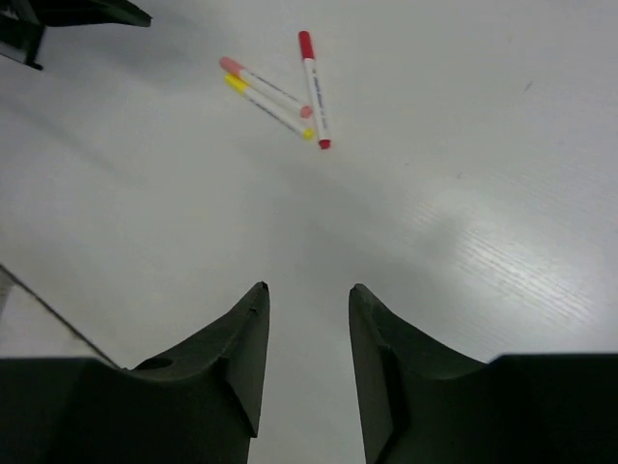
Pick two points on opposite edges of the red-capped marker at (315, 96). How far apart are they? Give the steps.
Physical span ≈ 12.4 cm
Opposite edges: (303, 31), (326, 148)
Span in the image = sqrt((326 - 303)^2 + (148 - 31)^2) = 119 px
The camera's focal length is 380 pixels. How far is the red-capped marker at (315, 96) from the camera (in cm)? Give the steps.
Depth = focal length * physical span / span in the image = 380 * 12.4 / 119 = 39.6 cm
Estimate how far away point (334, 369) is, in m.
0.382
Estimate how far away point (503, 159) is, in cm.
33.4
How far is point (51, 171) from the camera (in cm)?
50.4
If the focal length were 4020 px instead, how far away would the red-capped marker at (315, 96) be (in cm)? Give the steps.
Depth = focal length * physical span / span in the image = 4020 * 12.4 / 119 = 418.9 cm
